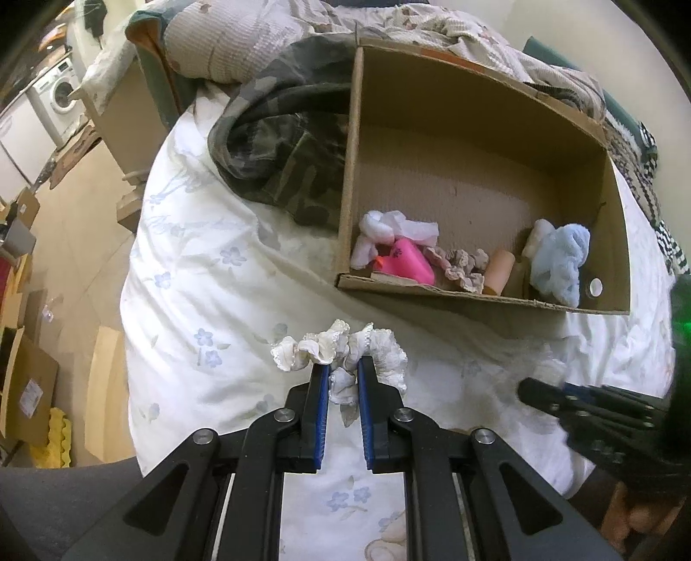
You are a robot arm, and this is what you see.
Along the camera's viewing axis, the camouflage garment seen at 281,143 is 20.9 cm out.
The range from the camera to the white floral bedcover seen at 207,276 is 20.6 cm.
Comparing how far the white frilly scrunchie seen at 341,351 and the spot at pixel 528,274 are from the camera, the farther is the spot at pixel 528,274.
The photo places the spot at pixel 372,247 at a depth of 20.9 cm.
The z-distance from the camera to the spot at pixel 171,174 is 25.3 cm.
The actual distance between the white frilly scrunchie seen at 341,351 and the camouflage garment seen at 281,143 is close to 19.5 cm.
